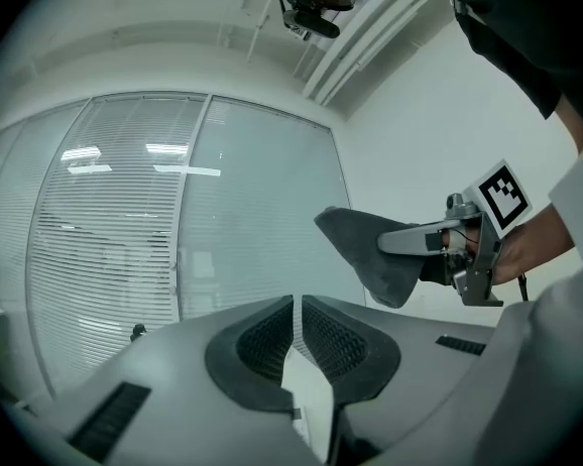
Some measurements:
farther from viewpoint pixel x=178, y=190 vs pixel x=368, y=207	pixel x=368, y=207
pixel x=382, y=118 distance from pixel x=363, y=178	58.8 cm
pixel x=363, y=178 range from camera	117.7 cm
pixel x=382, y=118 z distance from camera	100.5 cm
which nearer pixel x=371, y=107 vs pixel x=302, y=239	pixel x=302, y=239
